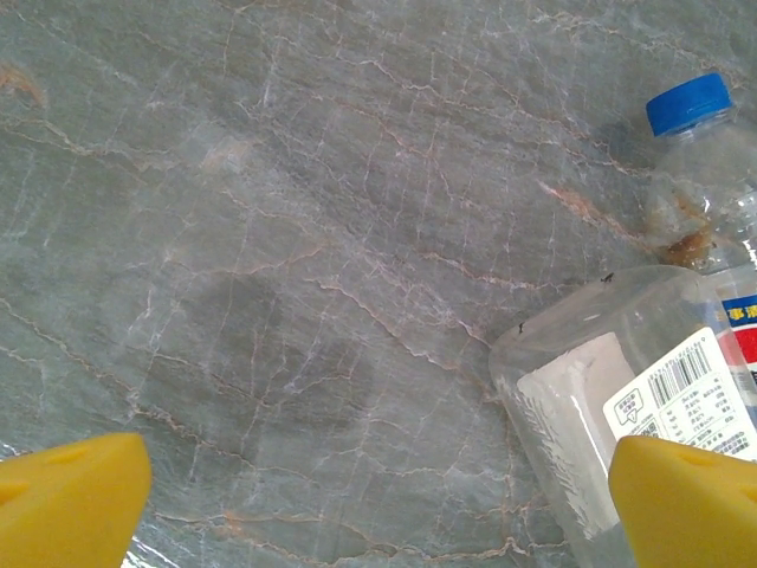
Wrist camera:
In the left-right direction, how far is the barcode bottle at pixel (615, 402) from the fingers? 9 cm to the right
Tell me how far into the scene the barcode bottle at pixel (615, 402) sits, measured from the camera. approximately 17 cm
